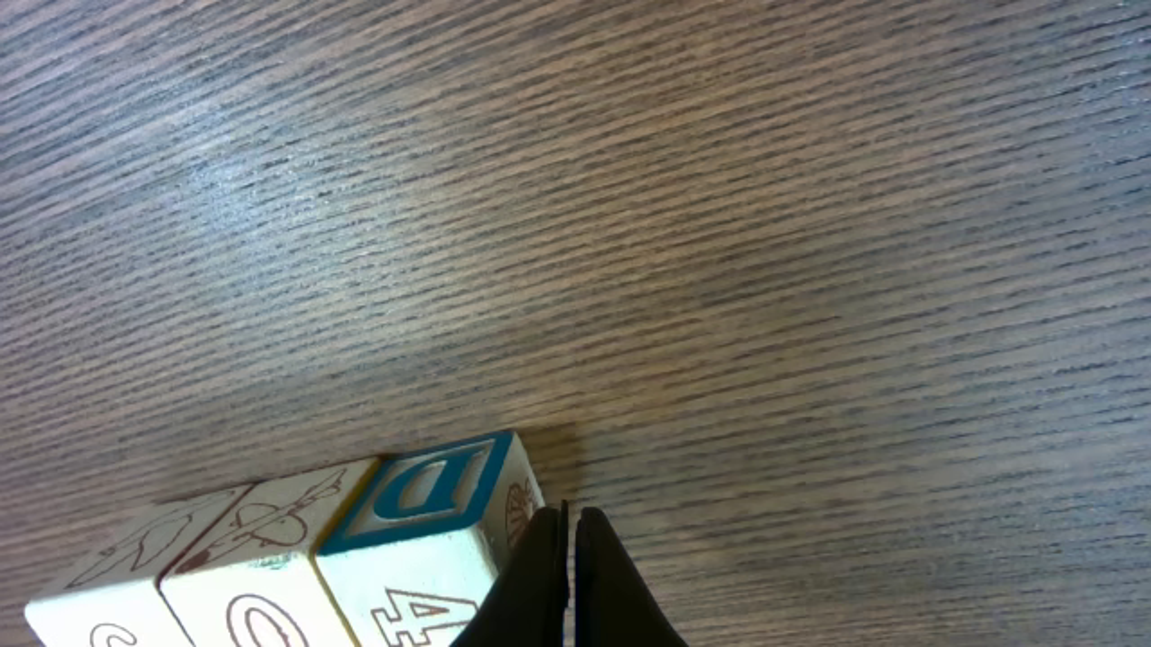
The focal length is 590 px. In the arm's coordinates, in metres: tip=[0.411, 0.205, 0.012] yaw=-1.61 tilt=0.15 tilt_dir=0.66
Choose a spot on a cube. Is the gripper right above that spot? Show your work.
Cube: pixel (418, 549)
Where the gripper would land: (580, 462)
Error right in the picture ≈ -0.023 m
Error up in the picture ≈ 0.000 m
Picture right, in the arm's axes = (cos(yaw), sin(yaw)) = (cos(-1.61), sin(-1.61)) = (-0.039, -0.999)
Picture up, in the arm's axes = (-sin(yaw), cos(yaw)) = (0.999, -0.039)
Move = error right × picture right + error up × picture up = -0.023 × (-0.039, -0.999) + 0.000 × (0.999, -0.039) = (0.001, 0.023) m
New position = tip + move = (0.411, 0.205) + (0.001, 0.023) = (0.412, 0.228) m
Length of the move = √(0.001² + 0.023²) = 0.023 m
Lined up (within 0.02 m)? 0.023 ≥ 0.02, so no
